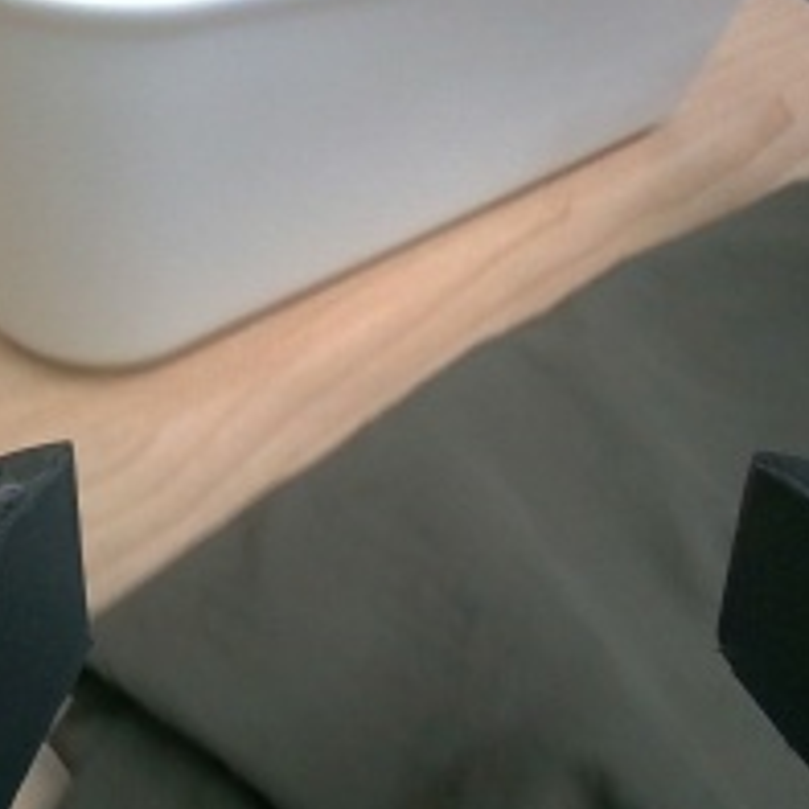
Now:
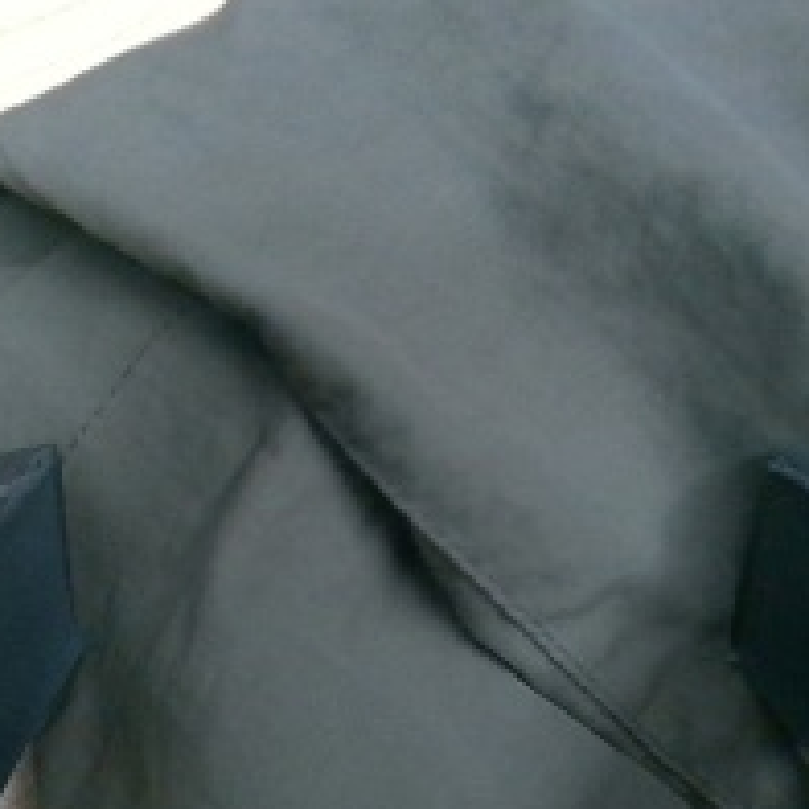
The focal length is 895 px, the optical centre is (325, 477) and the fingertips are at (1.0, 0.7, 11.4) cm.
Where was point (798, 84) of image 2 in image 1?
[641, 528]
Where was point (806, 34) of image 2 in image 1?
[644, 495]
